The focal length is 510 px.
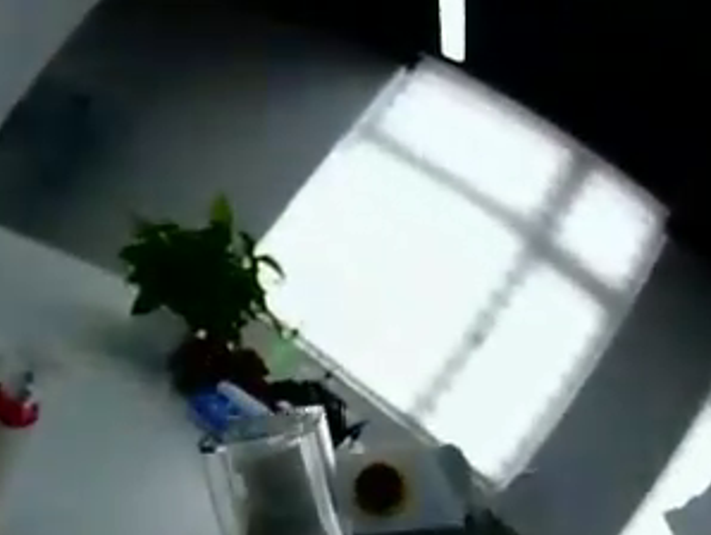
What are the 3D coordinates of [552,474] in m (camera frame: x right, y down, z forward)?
(0.945, 0.905, 2.083)

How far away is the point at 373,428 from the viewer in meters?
2.247

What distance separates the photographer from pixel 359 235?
8.282 feet

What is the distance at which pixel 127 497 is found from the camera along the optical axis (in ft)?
1.597

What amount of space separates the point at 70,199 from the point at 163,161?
2.150 ft

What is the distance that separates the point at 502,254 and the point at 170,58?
7.497 ft

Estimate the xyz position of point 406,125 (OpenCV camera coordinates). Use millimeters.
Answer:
(287, -763, 2639)

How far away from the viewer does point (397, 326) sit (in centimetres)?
239.7

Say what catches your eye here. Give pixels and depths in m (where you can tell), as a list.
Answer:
- red-capped bottle (3, 447): 0.260 m
- clear cap (277, 483)
- potted plant (201, 280): 1.006 m

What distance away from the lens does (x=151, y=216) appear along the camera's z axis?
266.0cm

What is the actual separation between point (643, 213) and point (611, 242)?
0.268 meters

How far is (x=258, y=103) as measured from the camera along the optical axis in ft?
9.025

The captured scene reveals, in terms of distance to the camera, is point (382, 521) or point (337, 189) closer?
point (382, 521)

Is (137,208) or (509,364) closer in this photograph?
(509,364)

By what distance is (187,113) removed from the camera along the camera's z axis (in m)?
2.779

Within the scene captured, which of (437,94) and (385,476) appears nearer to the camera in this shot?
(385,476)

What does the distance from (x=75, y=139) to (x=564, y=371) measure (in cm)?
309.8

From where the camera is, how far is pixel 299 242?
254.7 centimetres
